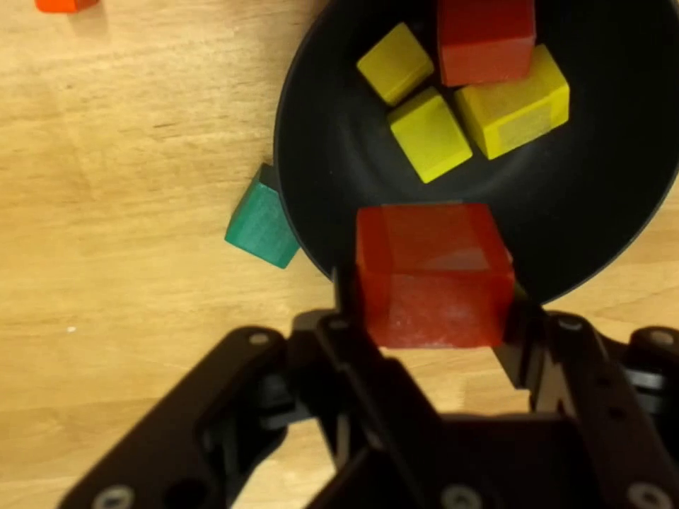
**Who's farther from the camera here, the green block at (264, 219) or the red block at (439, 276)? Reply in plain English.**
That would be the green block.

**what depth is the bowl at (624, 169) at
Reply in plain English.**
Depth: 24.1 centimetres.

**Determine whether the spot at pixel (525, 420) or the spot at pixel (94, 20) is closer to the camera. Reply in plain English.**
The spot at pixel (525, 420), it seems.

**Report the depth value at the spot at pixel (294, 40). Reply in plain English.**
25.1 centimetres or so.

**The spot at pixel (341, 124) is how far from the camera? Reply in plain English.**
Close to 26.6 centimetres.

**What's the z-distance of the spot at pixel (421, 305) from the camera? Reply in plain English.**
The depth is 14.3 centimetres.

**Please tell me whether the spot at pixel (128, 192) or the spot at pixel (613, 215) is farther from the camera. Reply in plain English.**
It would be the spot at pixel (128, 192).

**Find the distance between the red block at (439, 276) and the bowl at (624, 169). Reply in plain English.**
It's about 15.2 centimetres.

